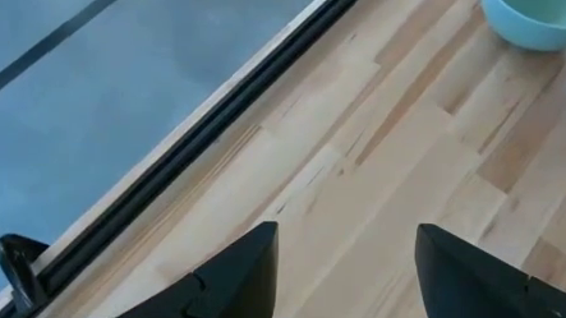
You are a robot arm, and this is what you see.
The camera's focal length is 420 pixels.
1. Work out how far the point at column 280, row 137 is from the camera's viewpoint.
0.454 m
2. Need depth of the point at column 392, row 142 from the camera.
0.436 m
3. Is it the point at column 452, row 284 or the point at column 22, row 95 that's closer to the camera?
the point at column 452, row 284
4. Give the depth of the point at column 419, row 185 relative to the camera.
0.411 m
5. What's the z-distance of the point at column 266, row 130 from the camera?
0.459 m
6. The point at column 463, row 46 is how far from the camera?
0.479 m
